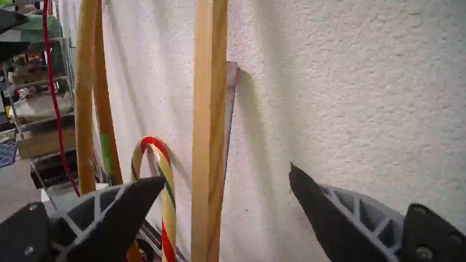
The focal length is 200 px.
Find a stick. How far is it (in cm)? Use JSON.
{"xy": [211, 3], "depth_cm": 14.9}
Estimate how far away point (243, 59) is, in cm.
21.3
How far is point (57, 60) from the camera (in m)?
0.83
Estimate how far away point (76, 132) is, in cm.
27.4
